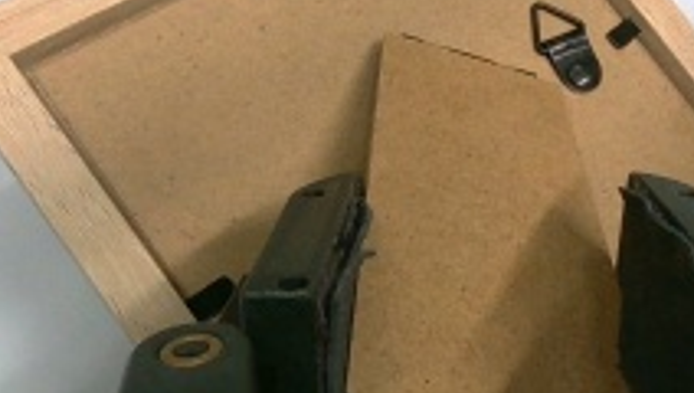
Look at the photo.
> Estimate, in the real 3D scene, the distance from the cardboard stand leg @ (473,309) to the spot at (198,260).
4.3cm
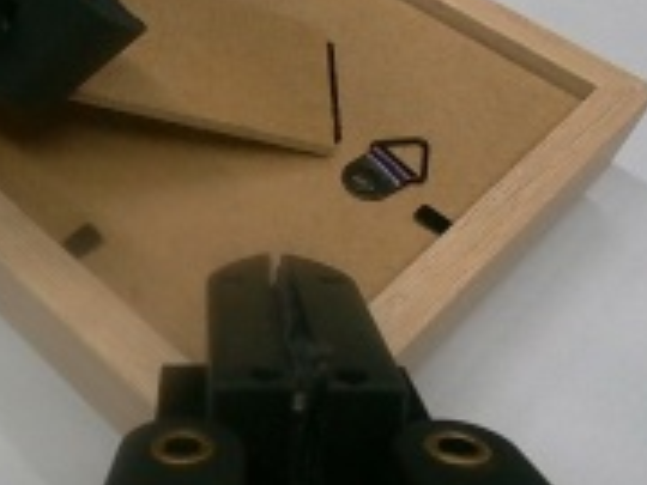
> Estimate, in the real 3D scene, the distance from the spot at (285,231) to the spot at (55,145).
4.5cm
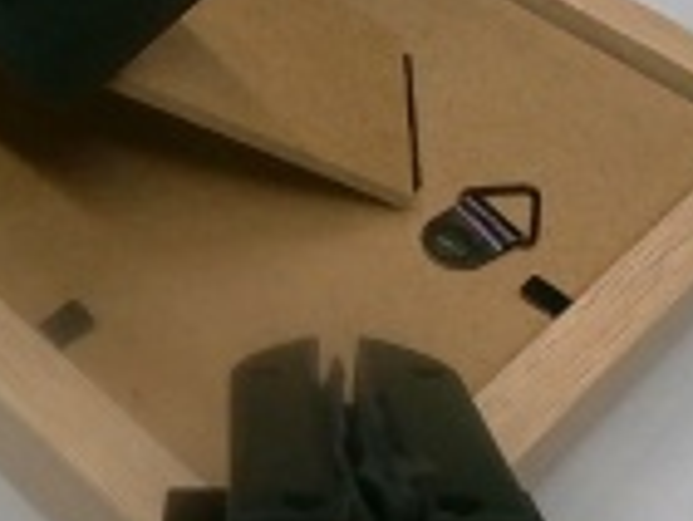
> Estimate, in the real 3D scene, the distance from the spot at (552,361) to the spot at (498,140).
4.2cm
